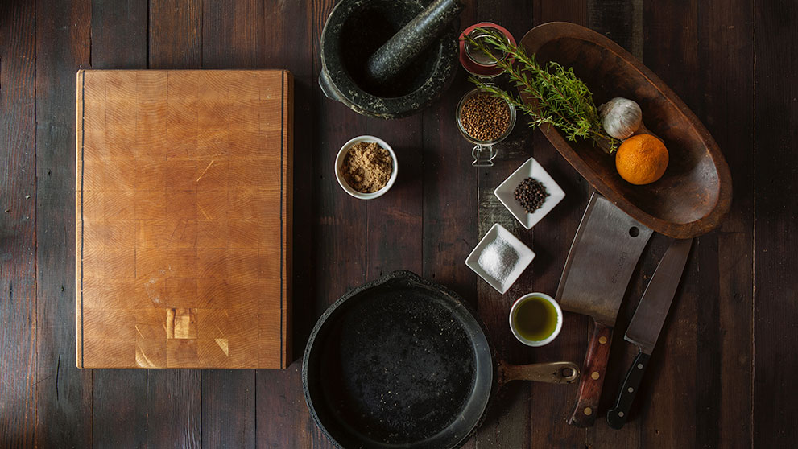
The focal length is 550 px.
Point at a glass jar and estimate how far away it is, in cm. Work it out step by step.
Pixel: (481, 146)
Endpoints: (475, 88), (489, 166)
Span in pixels = sqrt((489 - 475)^2 + (166 - 88)^2) = 79 px
True span ≈ 11.0 cm
Distance from the camera = focal length * true span / span in pixels = 550 * 11.0 / 79 = 76.6 cm
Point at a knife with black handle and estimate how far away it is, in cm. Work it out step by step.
Pixel: (649, 324)
Endpoints: (612, 427), (680, 240)
Span in pixels = sqrt((680 - 612)^2 + (427 - 240)^2) = 199 px
True span ≈ 27.6 cm
Distance from the camera = focal length * true span / span in pixels = 550 * 27.6 / 199 = 76.3 cm
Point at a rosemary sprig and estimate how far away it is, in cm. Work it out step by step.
Pixel: (545, 91)
Endpoints: (465, 36), (616, 146)
Span in pixels = sqrt((616 - 465)^2 + (146 - 36)^2) = 187 px
True span ≈ 23.5 cm
Distance from the camera = focal length * true span / span in pixels = 550 * 23.5 / 187 = 69.1 cm
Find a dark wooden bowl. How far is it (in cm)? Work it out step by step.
Pixel: (661, 115)
Endpoints: (551, 22), (713, 228)
Span in pixels = sqrt((713 - 551)^2 + (228 - 22)^2) = 262 px
True span ≈ 34.0 cm
Distance from the camera = focal length * true span / span in pixels = 550 * 34.0 / 262 = 71.4 cm
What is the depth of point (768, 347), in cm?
78.9
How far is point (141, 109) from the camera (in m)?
0.75
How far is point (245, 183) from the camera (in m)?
0.75
